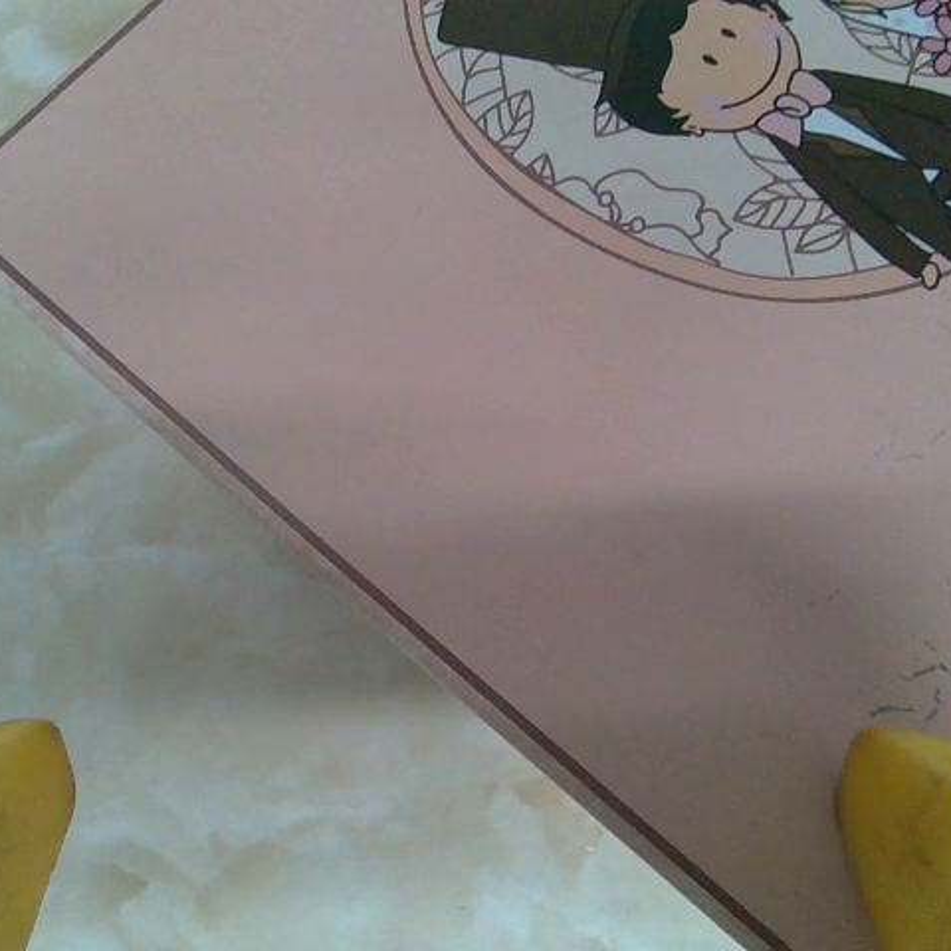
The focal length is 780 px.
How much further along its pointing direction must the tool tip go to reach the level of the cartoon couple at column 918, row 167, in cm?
4.8 centimeters.
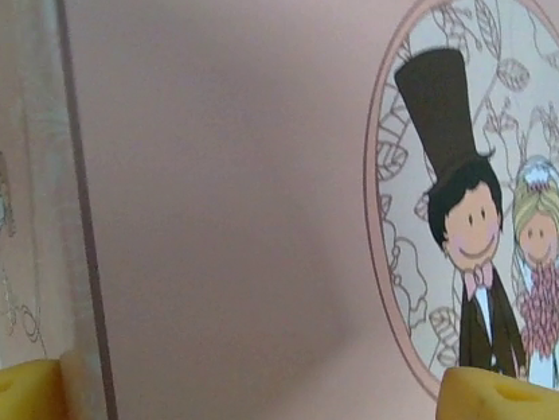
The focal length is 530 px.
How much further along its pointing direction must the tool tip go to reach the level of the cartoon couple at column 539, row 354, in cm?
4.7 centimeters.
